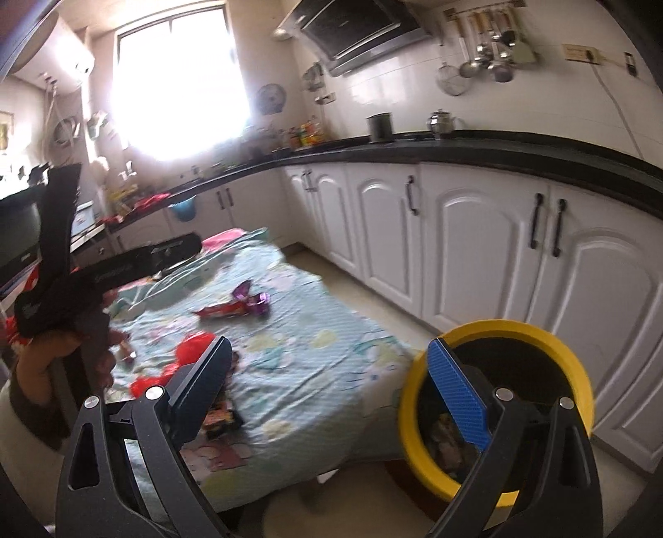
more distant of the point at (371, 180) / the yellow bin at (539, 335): the point at (371, 180)
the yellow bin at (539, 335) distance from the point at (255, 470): 40.2 cm
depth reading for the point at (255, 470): 17.9 cm
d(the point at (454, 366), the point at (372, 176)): 87.8 cm
